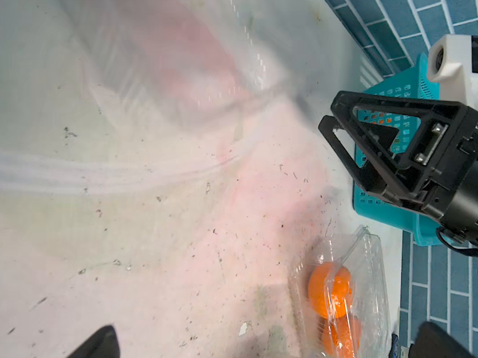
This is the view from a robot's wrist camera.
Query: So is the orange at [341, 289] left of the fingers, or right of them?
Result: right
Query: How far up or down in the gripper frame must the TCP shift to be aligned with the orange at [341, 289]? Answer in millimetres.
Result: 203 millimetres down
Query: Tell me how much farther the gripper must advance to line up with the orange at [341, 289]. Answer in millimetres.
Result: 188 millimetres
